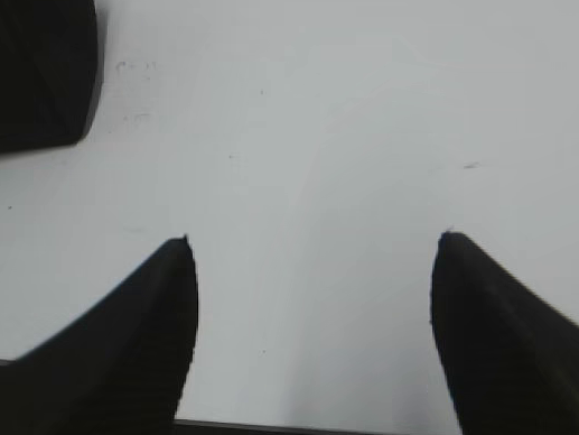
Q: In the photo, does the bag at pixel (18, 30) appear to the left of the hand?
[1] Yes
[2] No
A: [1]
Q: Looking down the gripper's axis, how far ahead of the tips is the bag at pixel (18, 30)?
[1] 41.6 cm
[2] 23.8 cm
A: [2]
